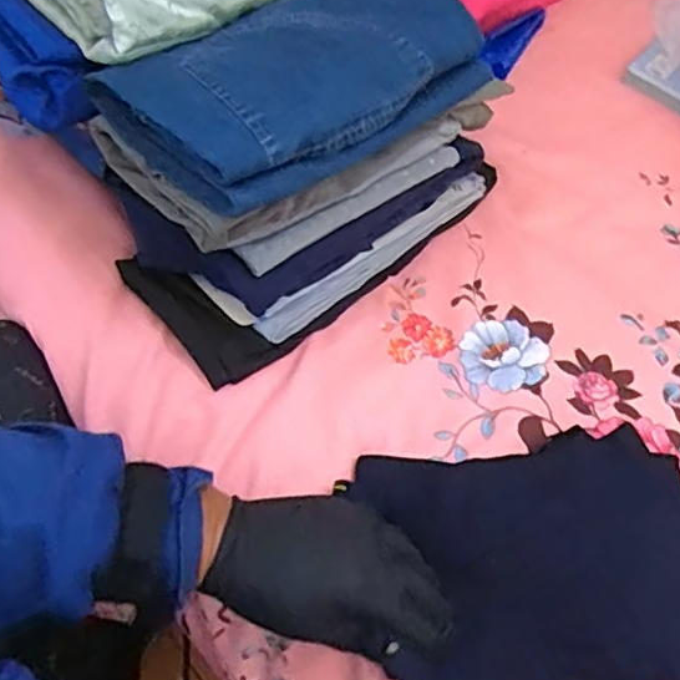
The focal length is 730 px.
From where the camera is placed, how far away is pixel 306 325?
0.56m

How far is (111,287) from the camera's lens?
0.56 m

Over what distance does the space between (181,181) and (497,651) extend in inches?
13.89

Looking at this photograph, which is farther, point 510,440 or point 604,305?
point 604,305

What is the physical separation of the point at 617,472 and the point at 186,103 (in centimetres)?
37.1

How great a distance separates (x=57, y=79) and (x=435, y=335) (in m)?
0.34

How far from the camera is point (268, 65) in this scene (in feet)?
1.64

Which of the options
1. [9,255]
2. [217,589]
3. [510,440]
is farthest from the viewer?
[9,255]

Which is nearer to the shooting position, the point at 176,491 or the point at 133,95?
the point at 176,491

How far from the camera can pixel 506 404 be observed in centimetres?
54.1

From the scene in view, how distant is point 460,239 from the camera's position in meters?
0.64

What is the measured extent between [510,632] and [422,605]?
5.8 cm

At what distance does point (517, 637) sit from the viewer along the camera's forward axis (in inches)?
17.87

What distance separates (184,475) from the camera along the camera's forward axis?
0.42 metres

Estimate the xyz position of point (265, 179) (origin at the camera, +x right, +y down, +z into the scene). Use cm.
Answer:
(-4.8, -10.4, 46.4)

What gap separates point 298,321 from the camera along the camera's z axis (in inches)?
21.94

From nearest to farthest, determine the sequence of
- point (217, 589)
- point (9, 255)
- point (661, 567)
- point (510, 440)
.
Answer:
point (217, 589), point (661, 567), point (510, 440), point (9, 255)

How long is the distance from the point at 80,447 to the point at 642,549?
0.34m

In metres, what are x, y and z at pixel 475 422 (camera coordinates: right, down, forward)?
(0.095, 0.057, 0.531)

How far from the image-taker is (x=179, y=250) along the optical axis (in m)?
0.55

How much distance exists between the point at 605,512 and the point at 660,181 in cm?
37.3

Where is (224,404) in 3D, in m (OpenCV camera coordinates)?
(-0.082, 0.044, 0.527)
